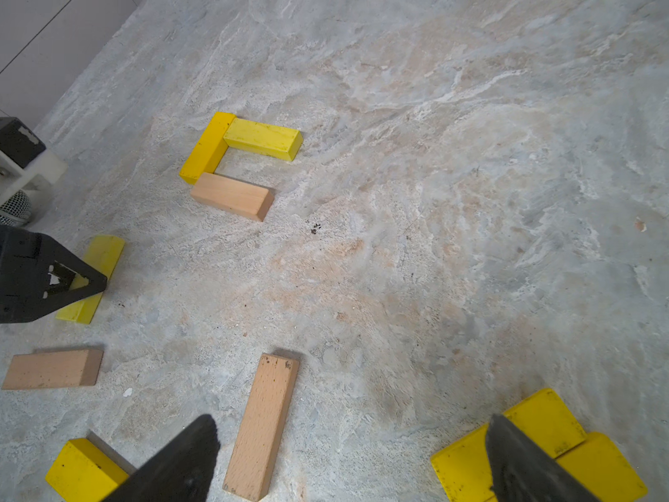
- Tell me which of point [567, 382] and point [97, 103] is more distant from the lens. Reply in plain English.
- Farther: point [97, 103]
- Need depth of point [280, 125] from the camera. Reply in plain English.
- Depth: 34.7 cm.
- Which object has the greater depth, point [191, 467] or point [448, 364]? Reply in plain English.
- Point [448, 364] is more distant.
